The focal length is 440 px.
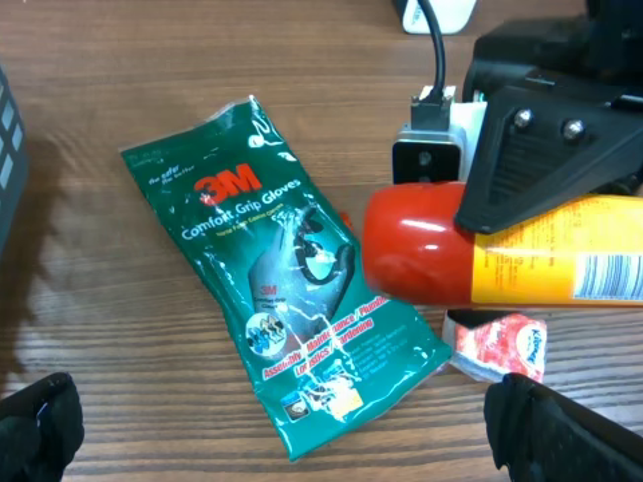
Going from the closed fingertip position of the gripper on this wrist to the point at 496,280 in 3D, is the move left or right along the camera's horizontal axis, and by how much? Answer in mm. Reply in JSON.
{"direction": "right", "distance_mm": 77}

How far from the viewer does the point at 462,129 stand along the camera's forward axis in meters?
0.264

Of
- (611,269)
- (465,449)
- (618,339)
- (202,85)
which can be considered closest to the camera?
(611,269)

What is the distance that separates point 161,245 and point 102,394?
122 millimetres

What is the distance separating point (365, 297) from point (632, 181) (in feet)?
0.607

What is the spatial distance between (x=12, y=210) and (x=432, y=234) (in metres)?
0.319

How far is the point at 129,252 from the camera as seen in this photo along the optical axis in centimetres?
34.3

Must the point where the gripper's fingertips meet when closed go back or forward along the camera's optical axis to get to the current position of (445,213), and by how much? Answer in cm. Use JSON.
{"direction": "forward", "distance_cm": 8.9}

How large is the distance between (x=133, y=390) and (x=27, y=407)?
0.247m

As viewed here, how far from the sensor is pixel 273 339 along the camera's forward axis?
1.026 ft

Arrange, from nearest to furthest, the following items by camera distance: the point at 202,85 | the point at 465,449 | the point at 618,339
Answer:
the point at 465,449 → the point at 618,339 → the point at 202,85

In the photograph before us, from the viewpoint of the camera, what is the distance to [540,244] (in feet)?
0.567

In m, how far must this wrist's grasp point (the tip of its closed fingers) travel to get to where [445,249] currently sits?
0.107

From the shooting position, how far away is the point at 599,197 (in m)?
0.181

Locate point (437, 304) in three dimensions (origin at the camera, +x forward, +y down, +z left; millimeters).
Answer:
(193, 28, -50)

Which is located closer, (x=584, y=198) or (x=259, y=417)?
(x=584, y=198)

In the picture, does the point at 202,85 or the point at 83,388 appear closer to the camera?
the point at 83,388

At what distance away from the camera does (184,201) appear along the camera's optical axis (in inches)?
14.06

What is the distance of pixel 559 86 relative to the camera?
0.673 ft

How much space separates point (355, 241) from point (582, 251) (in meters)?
0.204

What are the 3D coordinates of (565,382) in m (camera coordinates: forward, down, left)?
(0.361, 0.114, -0.196)

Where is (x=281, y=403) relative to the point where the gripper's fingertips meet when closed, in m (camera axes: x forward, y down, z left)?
(0.199, 0.077, 0.019)

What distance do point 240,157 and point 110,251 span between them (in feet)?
0.451

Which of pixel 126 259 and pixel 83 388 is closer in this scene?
pixel 83 388

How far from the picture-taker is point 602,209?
6.88 inches

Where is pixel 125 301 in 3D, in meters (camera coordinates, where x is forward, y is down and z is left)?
(0.323, 0.047, 0.151)

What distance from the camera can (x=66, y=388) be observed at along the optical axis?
86 mm
